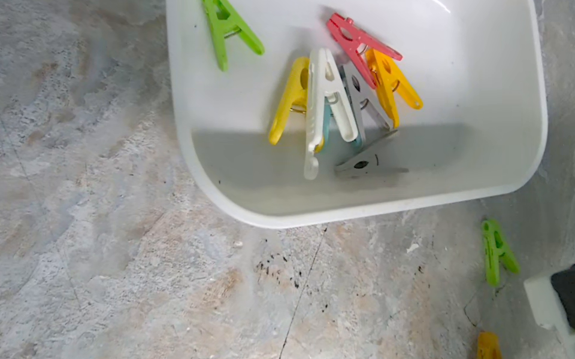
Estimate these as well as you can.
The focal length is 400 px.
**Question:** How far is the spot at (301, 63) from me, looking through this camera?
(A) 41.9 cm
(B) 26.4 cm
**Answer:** (B) 26.4 cm

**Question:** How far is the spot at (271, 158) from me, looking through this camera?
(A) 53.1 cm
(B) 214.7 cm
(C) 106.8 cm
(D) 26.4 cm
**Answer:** (D) 26.4 cm

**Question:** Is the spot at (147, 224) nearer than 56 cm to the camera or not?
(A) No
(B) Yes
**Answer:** (B) Yes

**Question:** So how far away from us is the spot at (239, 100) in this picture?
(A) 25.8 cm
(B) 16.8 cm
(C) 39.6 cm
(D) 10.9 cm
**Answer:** (A) 25.8 cm

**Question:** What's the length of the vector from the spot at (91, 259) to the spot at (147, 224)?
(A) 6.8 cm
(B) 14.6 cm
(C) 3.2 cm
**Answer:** (C) 3.2 cm

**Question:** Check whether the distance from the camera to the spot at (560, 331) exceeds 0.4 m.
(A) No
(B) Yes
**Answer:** (A) No

